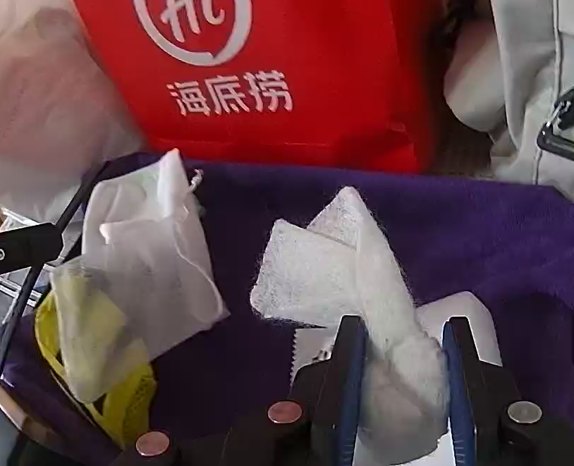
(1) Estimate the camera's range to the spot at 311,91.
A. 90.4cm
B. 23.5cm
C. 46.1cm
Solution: B
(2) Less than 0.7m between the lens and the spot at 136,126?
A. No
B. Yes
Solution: B
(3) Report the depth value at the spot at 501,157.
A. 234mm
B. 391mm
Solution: A
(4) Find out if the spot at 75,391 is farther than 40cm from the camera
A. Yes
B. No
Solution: B
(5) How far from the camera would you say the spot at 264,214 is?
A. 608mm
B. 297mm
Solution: B
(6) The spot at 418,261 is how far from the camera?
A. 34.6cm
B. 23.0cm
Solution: B
